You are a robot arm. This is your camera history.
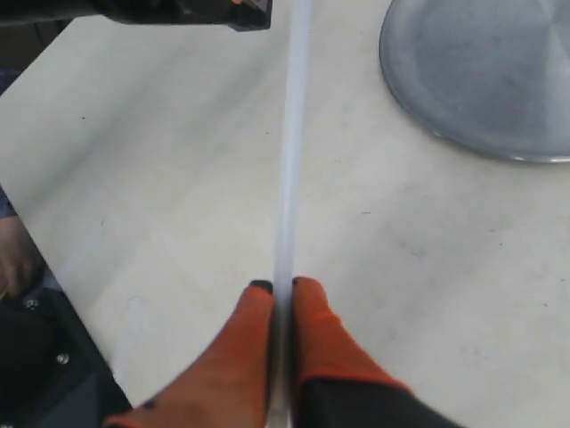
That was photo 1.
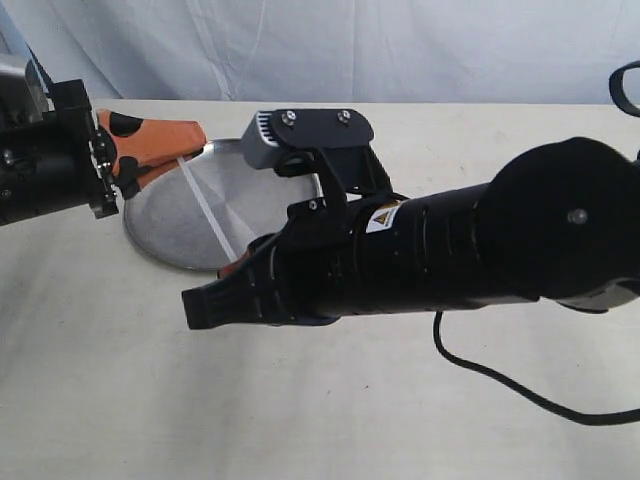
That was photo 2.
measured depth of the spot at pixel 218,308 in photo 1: 35 cm.
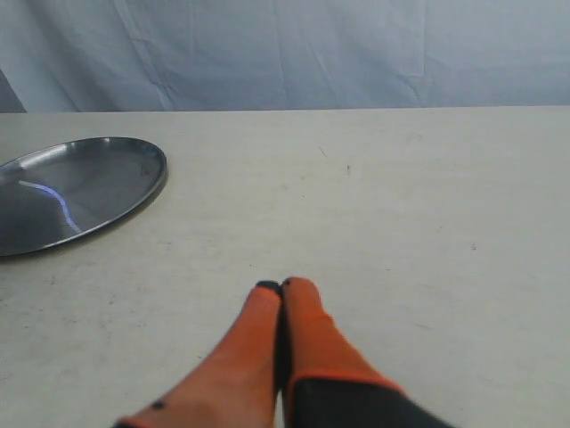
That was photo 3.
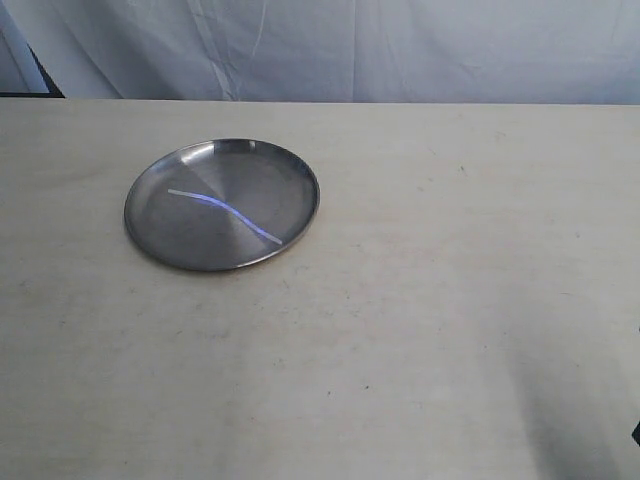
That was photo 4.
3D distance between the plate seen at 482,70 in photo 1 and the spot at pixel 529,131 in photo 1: 7 cm.
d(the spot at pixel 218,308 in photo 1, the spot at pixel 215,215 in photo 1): 9 cm.
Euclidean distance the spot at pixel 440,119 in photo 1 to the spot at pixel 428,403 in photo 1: 20 cm.
